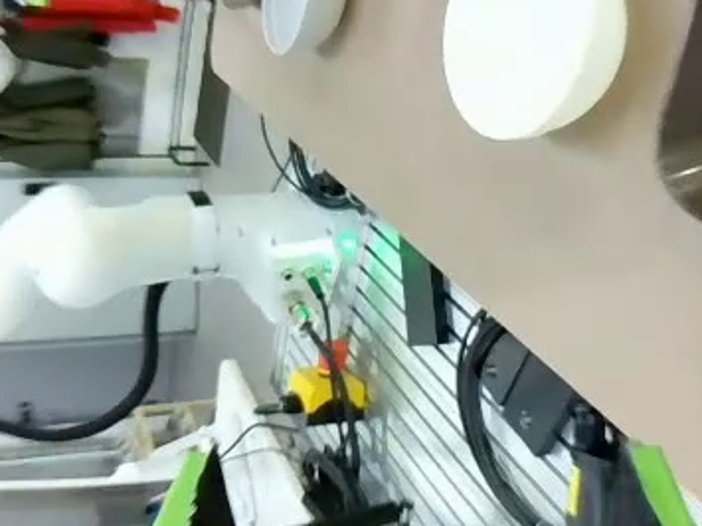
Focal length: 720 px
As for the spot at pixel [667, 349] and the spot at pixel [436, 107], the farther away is the spot at pixel [436, 107].
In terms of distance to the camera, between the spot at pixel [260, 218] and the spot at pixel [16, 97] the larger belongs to the spot at pixel [16, 97].
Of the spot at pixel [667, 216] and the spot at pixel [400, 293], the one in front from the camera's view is the spot at pixel [667, 216].
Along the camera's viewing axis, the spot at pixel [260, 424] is 105.5 centimetres out.
